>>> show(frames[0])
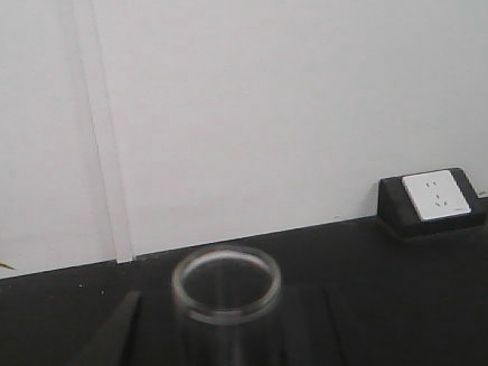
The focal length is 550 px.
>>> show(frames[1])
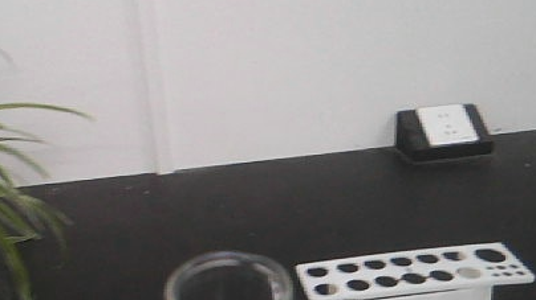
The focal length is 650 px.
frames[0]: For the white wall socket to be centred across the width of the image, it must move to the left.
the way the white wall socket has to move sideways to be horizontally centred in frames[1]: left.
